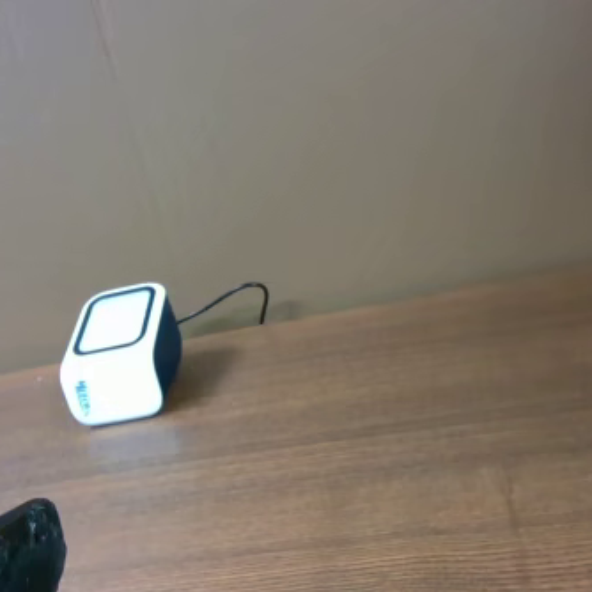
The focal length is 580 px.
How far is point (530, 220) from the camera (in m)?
0.609
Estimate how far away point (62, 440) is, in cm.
51.6
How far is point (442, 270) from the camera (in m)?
0.638
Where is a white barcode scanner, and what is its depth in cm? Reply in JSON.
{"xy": [123, 353], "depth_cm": 50.6}
